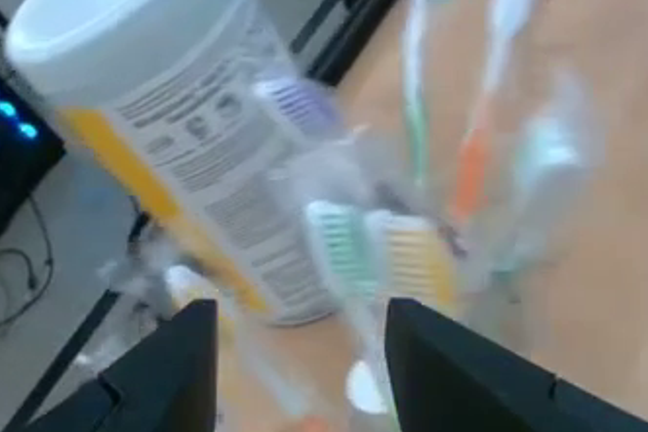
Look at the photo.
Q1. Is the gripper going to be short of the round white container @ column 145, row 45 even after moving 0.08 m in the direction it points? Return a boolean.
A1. True

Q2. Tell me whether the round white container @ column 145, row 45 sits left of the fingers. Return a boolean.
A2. True

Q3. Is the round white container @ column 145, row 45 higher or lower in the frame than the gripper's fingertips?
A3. Higher

